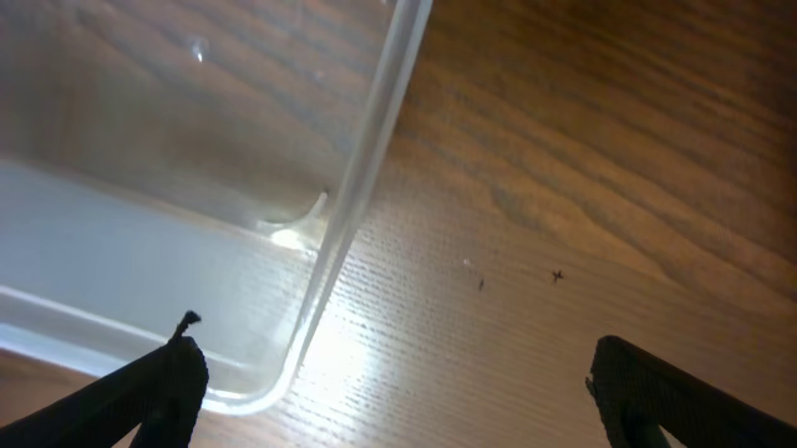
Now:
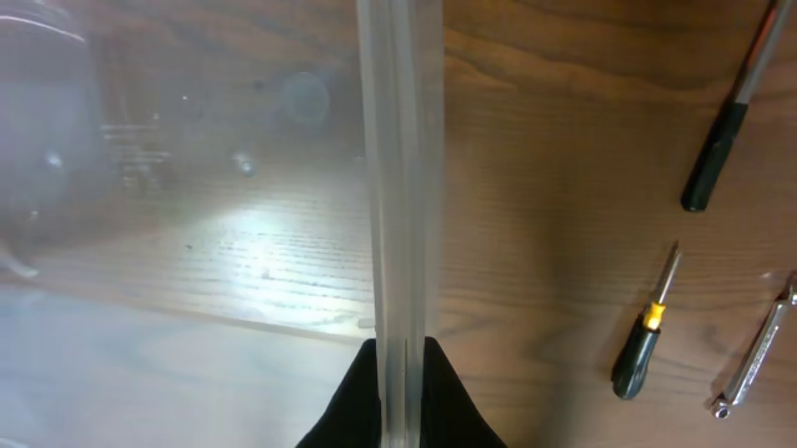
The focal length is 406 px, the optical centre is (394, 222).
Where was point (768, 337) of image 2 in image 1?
out of view
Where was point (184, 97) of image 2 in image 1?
[469, 267]
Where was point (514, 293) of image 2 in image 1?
out of view
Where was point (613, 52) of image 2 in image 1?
out of view
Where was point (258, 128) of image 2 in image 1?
[534, 320]
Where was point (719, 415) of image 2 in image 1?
out of view
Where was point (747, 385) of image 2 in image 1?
out of view
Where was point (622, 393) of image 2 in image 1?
out of view
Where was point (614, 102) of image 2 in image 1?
out of view
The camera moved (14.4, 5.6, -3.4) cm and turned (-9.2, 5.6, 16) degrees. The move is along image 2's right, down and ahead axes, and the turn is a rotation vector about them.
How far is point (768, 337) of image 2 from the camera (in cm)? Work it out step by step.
In image 1: out of view, so can't triangulate
Depth ~ 37.8 cm
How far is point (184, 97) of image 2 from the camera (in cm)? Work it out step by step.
In image 1: (469, 267)
Lens distortion: small
Without the rotation = (469, 267) rotated by (9.2, -5.6, -16) degrees = (429, 186)
Parallax in x = 429 - 184 = 245 px
Pixels from centre = 429 - 394 = 35 px
Depth = (focal length * move right - pixels from centre * move ahead) / parallax = (406 * 14.4 - 35 * (-3.4)) / 245 = (5846.4 - (-119)) / 245 = 5965.4 / 245 = 24.3 cm
